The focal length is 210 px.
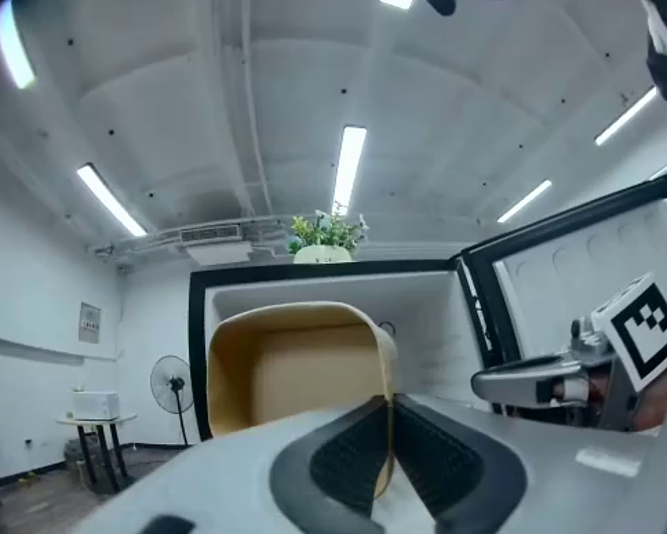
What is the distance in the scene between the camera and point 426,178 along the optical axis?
332.3 centimetres

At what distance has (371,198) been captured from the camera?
3.681m

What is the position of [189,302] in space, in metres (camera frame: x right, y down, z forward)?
(-0.172, 0.037, 0.230)

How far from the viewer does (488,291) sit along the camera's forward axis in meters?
0.254

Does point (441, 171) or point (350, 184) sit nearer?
point (350, 184)

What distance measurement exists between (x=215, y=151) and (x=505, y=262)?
2.990 meters

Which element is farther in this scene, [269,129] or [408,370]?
[269,129]

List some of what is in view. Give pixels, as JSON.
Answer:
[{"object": "container", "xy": [296, 367]}]

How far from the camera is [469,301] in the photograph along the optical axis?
0.942 ft

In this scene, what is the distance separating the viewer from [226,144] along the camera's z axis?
2.086 meters

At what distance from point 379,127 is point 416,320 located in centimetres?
283.5

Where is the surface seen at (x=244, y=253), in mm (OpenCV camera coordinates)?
(-1373, -229, 3235)

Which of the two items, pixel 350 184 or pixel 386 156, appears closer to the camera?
pixel 350 184

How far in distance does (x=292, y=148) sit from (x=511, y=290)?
2.930 meters

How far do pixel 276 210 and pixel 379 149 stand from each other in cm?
187.5

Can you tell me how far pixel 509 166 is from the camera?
112.31 inches

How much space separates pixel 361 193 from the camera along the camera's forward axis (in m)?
3.577

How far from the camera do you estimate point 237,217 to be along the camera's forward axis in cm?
336.0
